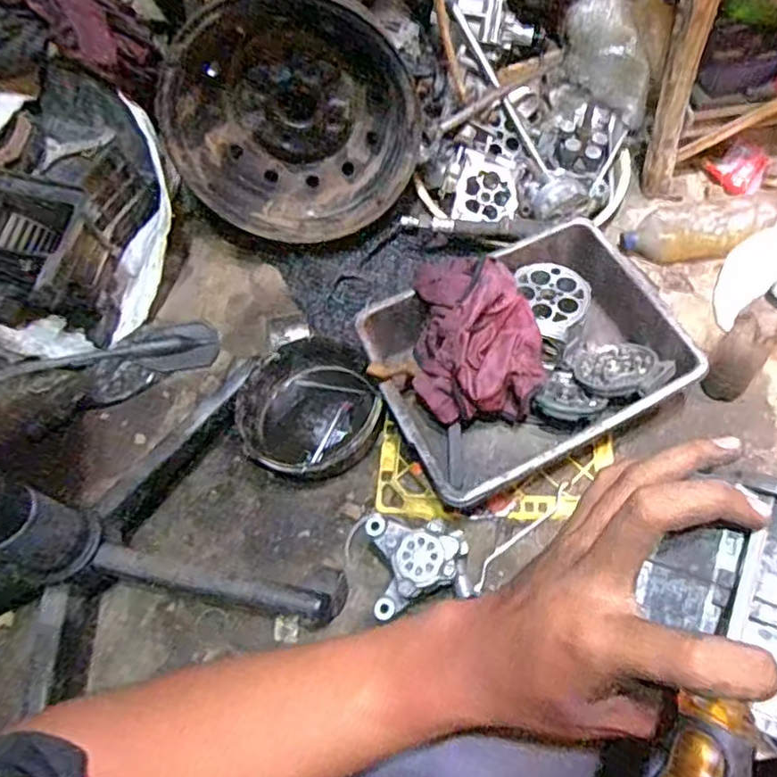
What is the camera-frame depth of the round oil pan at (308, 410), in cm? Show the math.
Edges: (234, 409), (382, 409)
True span across the view ≈ 21.1 cm
Span in pixels = 382 - 234 = 148 px
Focal length ≈ 630 px
Distance = focal length × true span / span in pixels = 630 × 21.1 / 148 = 89.8 cm
